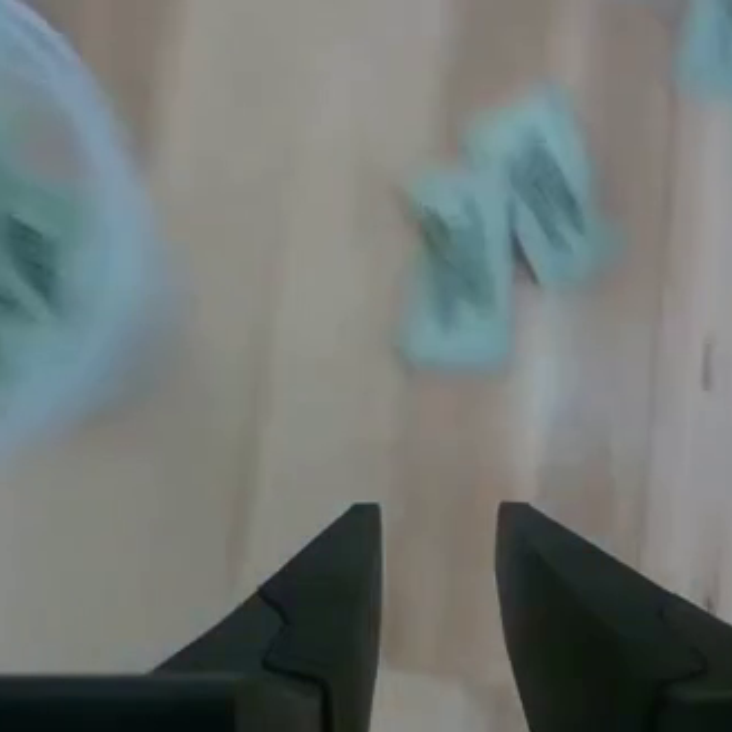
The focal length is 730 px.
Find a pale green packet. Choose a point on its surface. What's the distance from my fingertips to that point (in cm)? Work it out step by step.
Where the fingertips would meet: at (440, 530), depth ≈ 10.9 cm
Pale green packet: at (525, 141), depth ≈ 23.0 cm
Forward = object depth - fingertip depth = 23.0 - 10.9 = 12.1 cm
Right of the fingertips ≈ 3.9 cm
Down from the fingertips ≈ -10.3 cm
Total distance = √(forward² + right² + down²) = √(12.1² + 3.9² + (-10.3)²) = 16.4 cm
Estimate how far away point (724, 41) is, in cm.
23.6
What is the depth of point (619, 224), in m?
0.235
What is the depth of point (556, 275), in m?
0.234
